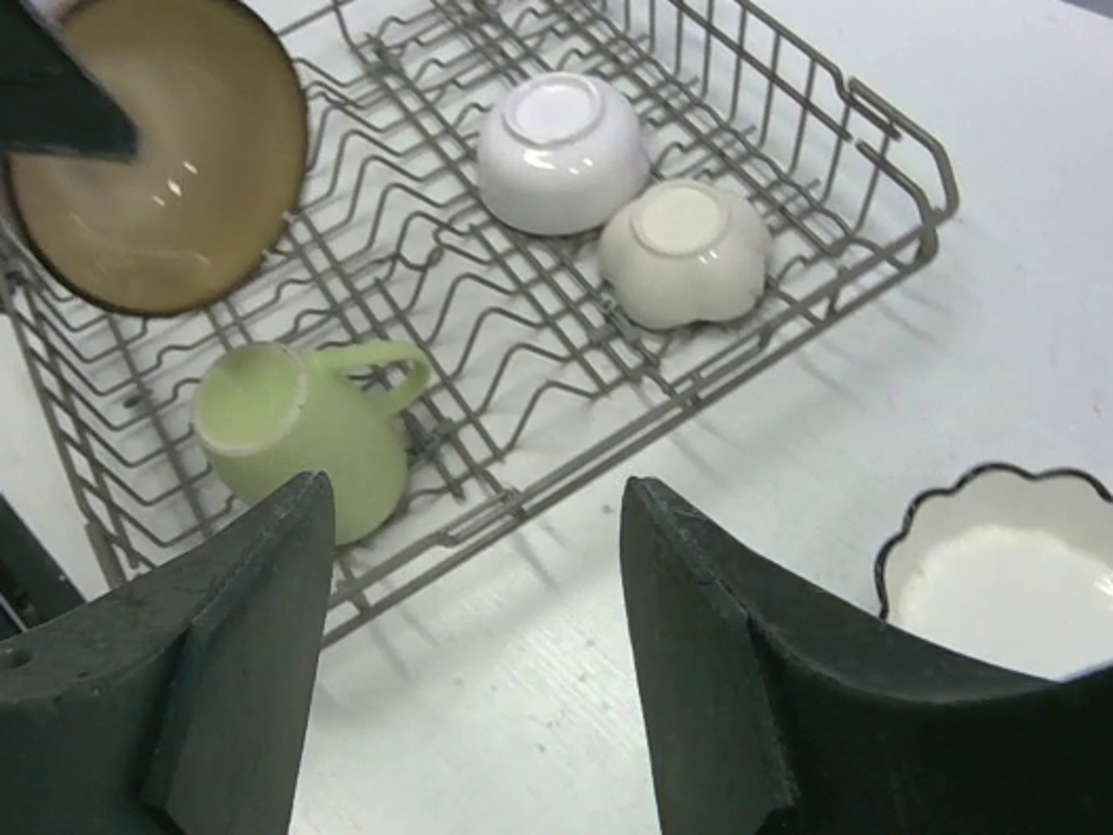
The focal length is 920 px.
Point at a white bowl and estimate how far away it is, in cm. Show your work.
Pixel: (557, 152)
Edge pixels: (477, 153), (646, 153)
Apparent size = 646 - 477 = 169 px
Physical size ~ 10.1 cm
Distance from the camera = focal length * physical size / apparent size = 920 * 10.1 / 169 = 55.0 cm
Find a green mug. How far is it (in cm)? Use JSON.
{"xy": [285, 416], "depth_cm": 40.4}
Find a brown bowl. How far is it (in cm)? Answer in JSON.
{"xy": [148, 230], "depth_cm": 35.9}
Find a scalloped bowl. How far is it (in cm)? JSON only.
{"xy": [1042, 574], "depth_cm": 42.0}
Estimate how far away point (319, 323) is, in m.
0.565
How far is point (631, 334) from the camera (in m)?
0.522
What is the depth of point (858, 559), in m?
0.445
